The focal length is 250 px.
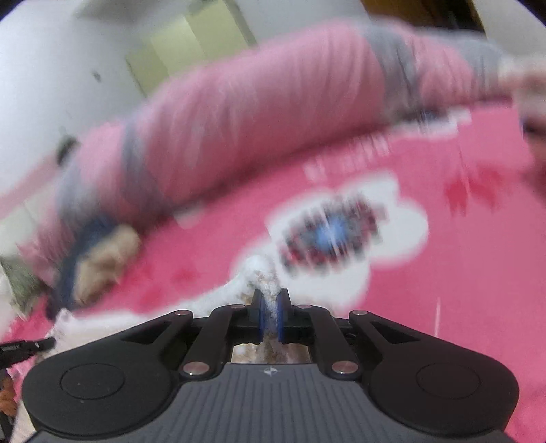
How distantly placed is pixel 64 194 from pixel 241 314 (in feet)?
2.455

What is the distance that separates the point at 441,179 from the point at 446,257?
6.31 inches

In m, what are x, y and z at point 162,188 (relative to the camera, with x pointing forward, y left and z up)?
(0.586, 0.272, 0.113)

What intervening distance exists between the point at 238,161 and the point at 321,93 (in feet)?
0.781

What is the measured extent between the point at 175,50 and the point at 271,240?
2.162 meters

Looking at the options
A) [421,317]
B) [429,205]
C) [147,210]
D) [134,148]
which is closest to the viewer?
[421,317]

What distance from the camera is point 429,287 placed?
0.638 feet

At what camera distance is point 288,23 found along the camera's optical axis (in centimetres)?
169.6

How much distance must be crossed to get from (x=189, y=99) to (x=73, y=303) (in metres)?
0.558

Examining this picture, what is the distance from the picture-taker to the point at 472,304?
156mm

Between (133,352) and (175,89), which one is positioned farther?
(175,89)

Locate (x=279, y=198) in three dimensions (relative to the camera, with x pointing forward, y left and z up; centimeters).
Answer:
(47.1, -1.5, 6.4)

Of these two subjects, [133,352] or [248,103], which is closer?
[133,352]

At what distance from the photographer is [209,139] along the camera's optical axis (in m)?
0.506

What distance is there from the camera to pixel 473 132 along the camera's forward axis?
0.366 meters

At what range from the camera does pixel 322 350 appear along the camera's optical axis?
69 millimetres

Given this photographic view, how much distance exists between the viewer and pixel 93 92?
1414 mm

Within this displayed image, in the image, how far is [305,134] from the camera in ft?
1.699

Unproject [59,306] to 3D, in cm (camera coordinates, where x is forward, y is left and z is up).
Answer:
(47.4, 55.7, -19.0)

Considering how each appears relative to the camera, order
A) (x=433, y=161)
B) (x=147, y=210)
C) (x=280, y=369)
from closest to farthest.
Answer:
1. (x=280, y=369)
2. (x=433, y=161)
3. (x=147, y=210)

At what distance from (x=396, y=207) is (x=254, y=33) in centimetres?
236.0

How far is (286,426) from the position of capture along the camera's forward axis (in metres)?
0.041
